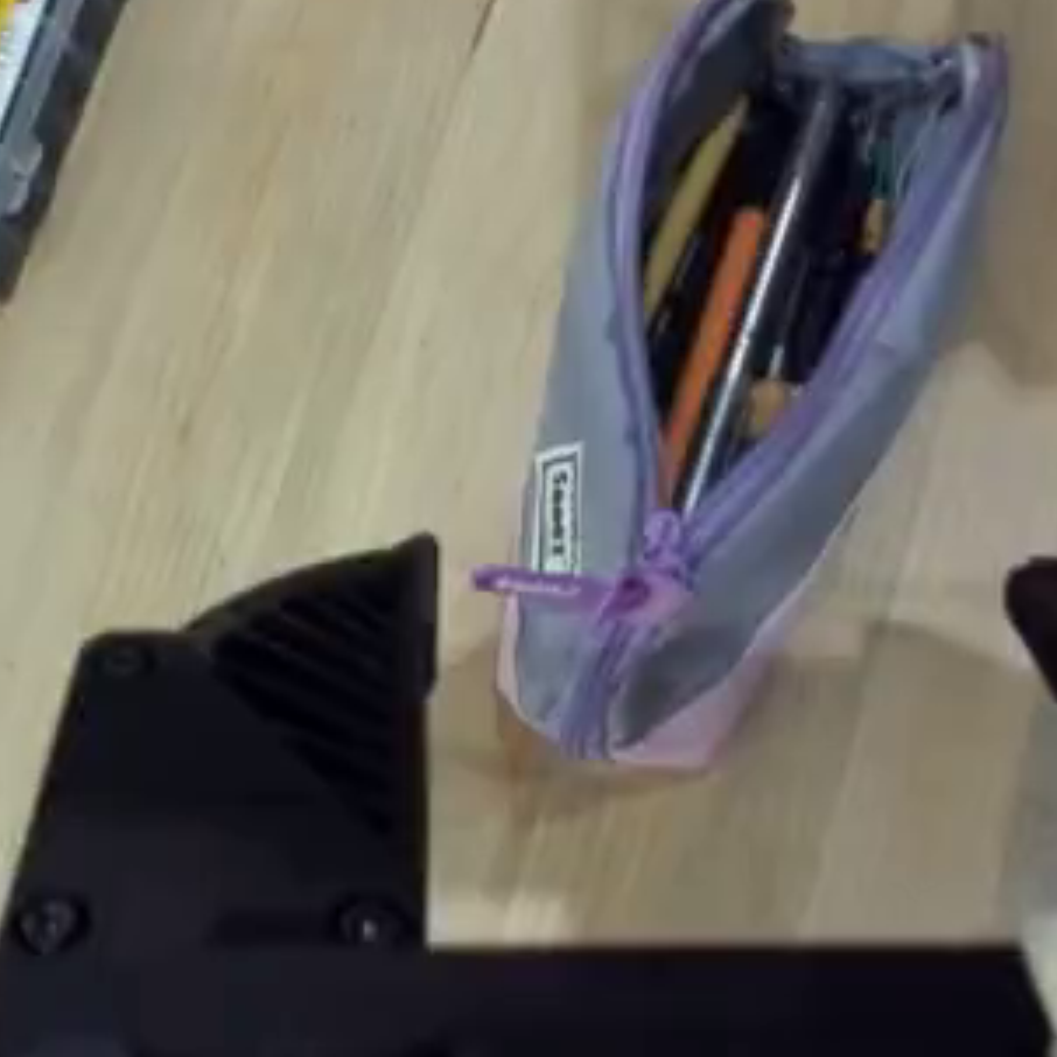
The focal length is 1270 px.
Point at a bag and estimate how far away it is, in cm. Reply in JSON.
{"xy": [652, 593], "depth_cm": 30.9}
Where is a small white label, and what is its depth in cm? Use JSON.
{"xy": [561, 460], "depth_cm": 35.6}
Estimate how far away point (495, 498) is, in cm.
41.6
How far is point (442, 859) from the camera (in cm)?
39.6
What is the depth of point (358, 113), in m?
0.455
